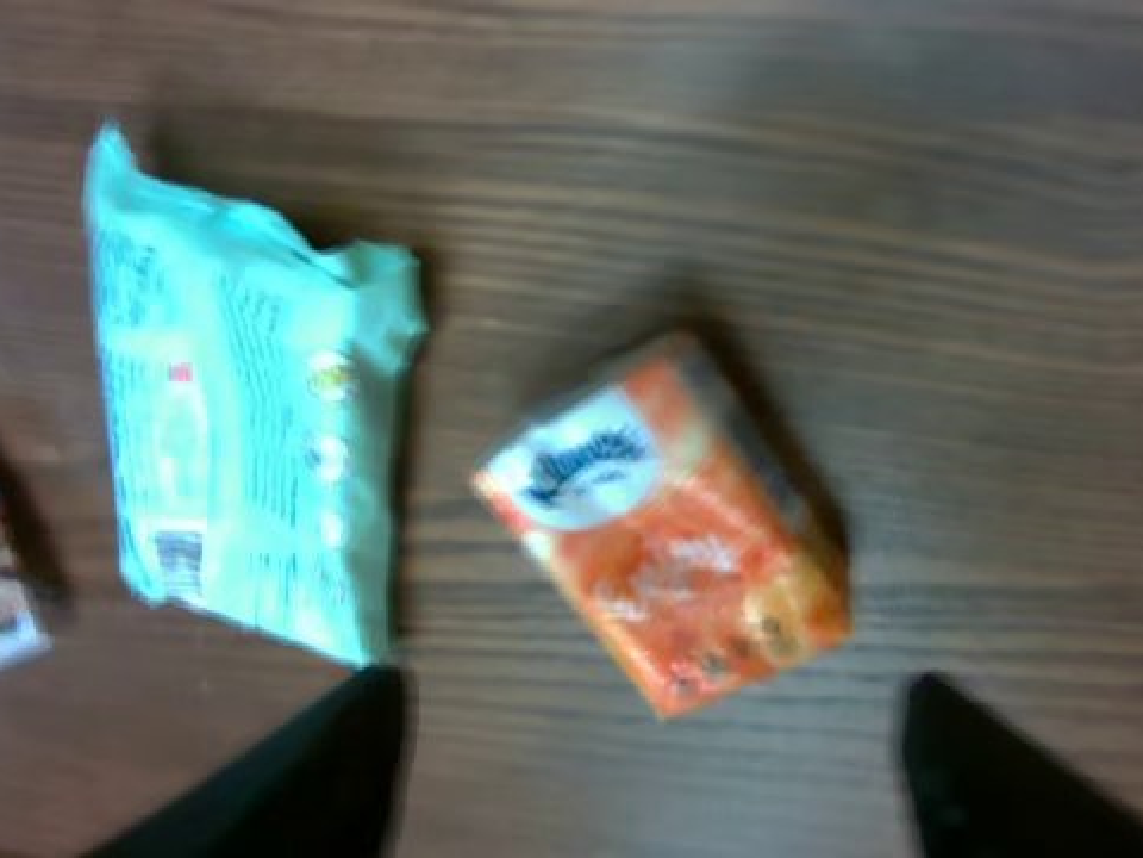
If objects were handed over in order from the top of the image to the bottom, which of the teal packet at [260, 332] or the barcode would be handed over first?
The teal packet.
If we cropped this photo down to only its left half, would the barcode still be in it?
Yes.
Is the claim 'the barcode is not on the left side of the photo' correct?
No.
